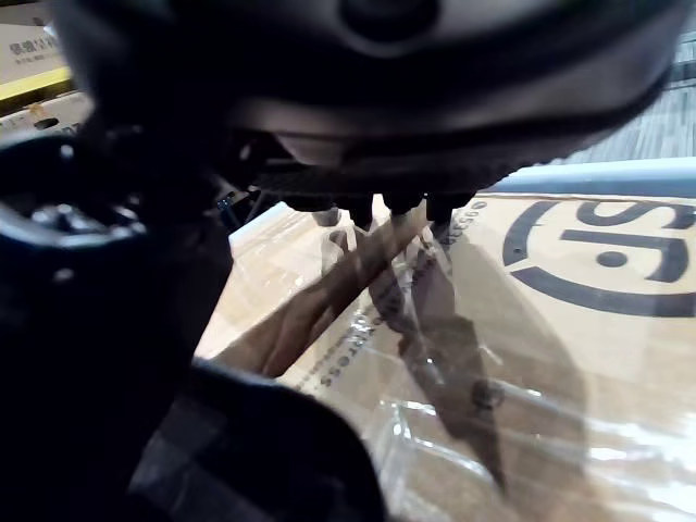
The camera is separated from the wrapped cardboard seen at (567, 359) by 105 millimeters.
A straight line from the point at (482, 446) to the wrapped cardboard seen at (567, 359) would be 40 millimeters long.
distance from the dark housing seen at (260, 457) to the point at (549, 384) is roughly 87 millimeters
distance from the point at (605, 359) to the point at (357, 343) is roughly 84 millimeters
Of the point at (482, 446) and the point at (619, 240), nearest the camera position is the point at (482, 446).
The distance from the camera to the dark housing seen at (260, 457) is 86 millimeters.
